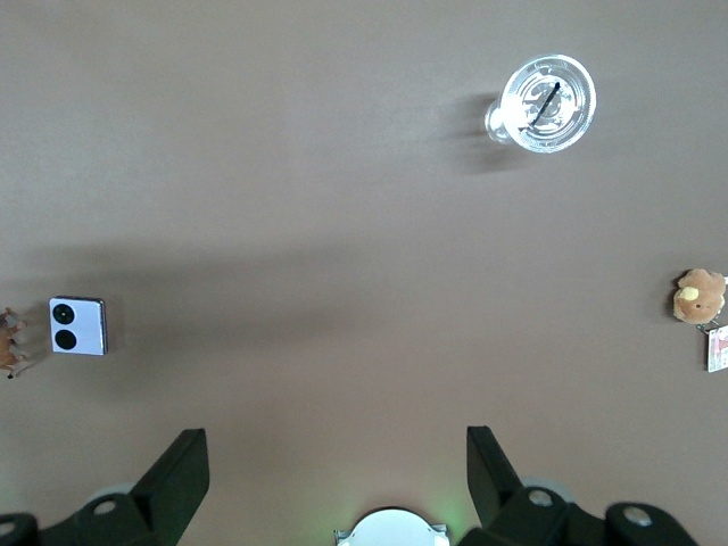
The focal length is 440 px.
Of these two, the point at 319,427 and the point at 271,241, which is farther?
the point at 319,427

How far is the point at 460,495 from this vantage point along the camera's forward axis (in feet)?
2.327

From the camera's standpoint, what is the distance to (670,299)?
63.4cm

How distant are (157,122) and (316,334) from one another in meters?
0.368

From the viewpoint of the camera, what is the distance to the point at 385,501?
2.342ft

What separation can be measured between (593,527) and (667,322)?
2.190 feet

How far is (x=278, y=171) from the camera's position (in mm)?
605

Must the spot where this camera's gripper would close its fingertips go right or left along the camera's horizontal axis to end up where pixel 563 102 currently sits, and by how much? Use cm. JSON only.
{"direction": "right", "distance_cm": 21.3}

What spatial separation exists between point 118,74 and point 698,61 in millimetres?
760

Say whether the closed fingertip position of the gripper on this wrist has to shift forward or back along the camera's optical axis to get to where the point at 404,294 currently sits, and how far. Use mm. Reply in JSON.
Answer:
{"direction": "forward", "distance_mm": 475}

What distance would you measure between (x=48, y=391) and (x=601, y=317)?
85.1 cm

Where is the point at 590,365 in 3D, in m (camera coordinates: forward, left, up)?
(0.658, -0.337, -0.137)

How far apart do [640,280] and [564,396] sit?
8.05 inches

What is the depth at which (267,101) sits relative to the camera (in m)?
0.585

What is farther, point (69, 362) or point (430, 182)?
point (69, 362)

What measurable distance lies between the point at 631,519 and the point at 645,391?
27.22 inches

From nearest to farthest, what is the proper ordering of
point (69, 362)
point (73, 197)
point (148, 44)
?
1. point (148, 44)
2. point (73, 197)
3. point (69, 362)

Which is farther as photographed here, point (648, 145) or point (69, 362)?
point (69, 362)

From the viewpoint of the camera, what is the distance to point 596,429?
0.680 m

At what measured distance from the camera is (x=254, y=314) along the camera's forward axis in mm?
649

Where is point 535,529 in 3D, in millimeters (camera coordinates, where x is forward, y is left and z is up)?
(93, -36, -54)

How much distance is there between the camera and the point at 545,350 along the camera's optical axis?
654 millimetres

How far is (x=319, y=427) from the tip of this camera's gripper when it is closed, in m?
0.556

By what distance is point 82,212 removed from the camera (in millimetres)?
621

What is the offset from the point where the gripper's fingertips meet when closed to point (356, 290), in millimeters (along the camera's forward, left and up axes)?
(475, 4, 37)

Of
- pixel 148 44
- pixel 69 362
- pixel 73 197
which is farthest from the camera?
pixel 69 362

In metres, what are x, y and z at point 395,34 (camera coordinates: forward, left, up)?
(0.565, -0.037, 0.310)
